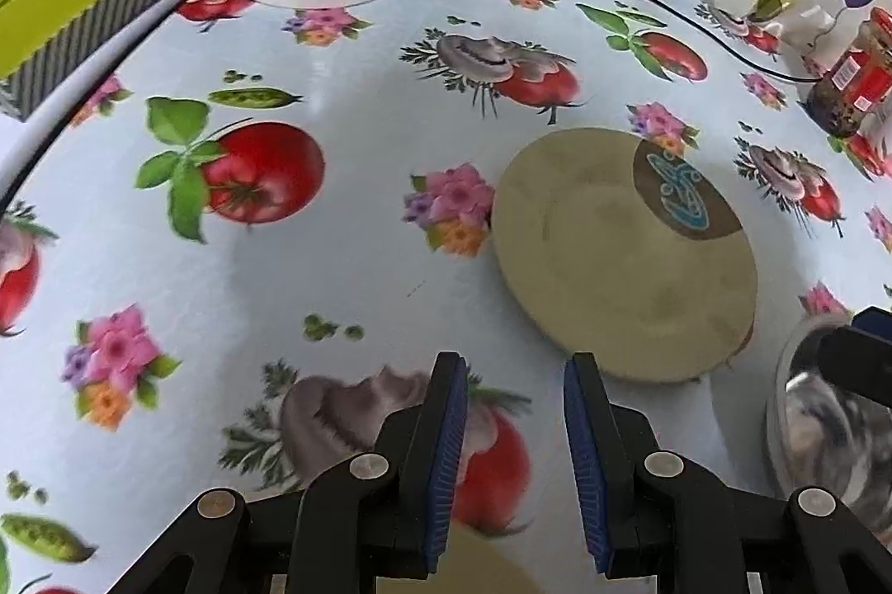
(1) If the image is split into two equal columns numbered 0 and 1 from the left, which holds the beige plate seen at <619, 247>, column 0 or column 1?
Solution: column 1
(2) If the camera pans left, does the beige plate seen at <619, 247> leave the frame later or earlier than whatever is at the centre right now?
Solution: earlier
